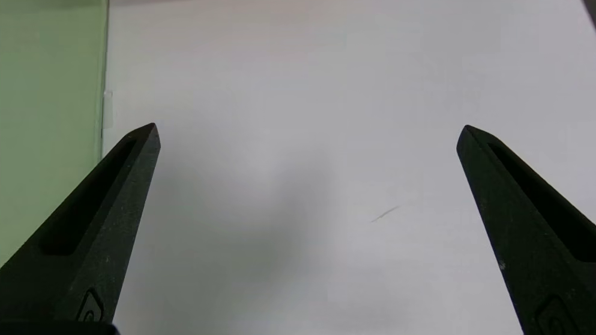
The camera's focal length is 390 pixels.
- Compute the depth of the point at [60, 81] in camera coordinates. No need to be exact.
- 30 cm
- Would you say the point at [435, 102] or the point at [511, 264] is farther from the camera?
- the point at [435, 102]
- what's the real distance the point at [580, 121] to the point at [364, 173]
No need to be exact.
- 17 cm
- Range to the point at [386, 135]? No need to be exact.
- 29 cm
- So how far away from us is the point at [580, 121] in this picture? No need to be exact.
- 30 cm
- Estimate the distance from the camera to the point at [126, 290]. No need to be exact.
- 25 cm
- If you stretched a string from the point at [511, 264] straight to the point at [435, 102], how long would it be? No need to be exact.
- 23 cm
